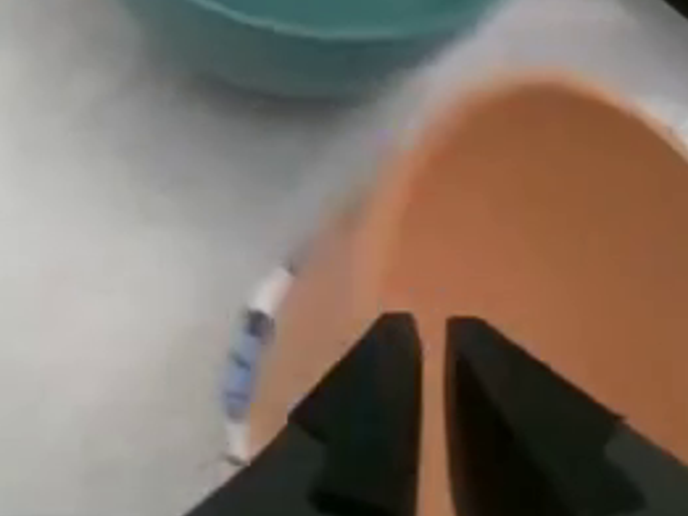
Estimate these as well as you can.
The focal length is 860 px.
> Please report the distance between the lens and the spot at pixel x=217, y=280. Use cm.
25 centimetres
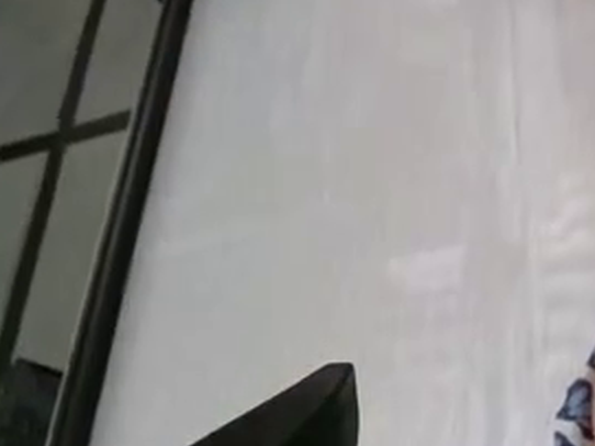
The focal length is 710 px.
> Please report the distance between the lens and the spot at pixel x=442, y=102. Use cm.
51 centimetres
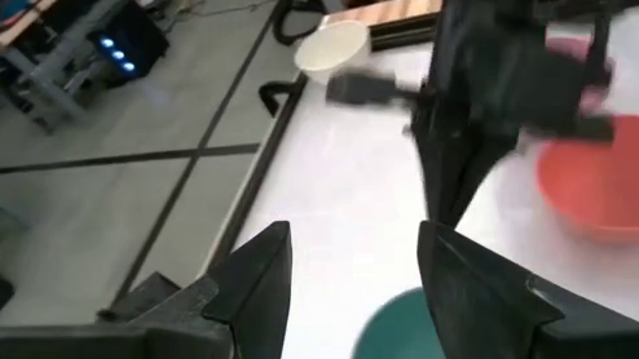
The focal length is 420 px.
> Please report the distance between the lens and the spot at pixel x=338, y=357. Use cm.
51 centimetres
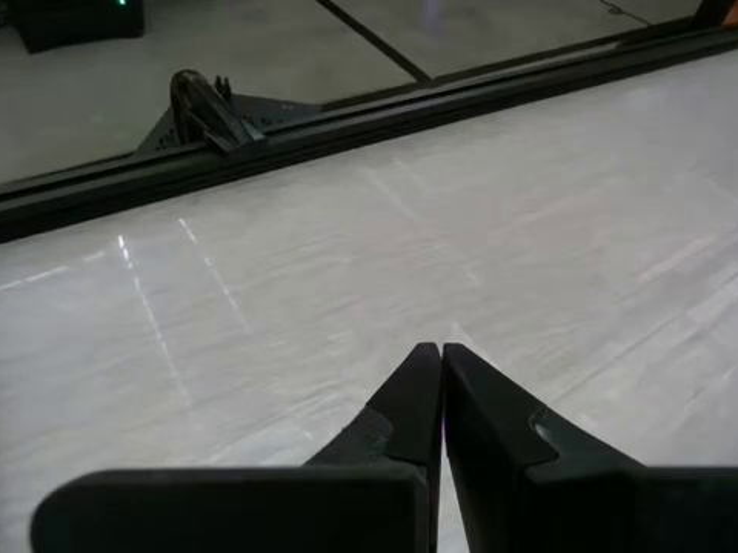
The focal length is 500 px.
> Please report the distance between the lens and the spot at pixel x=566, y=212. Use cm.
30 centimetres
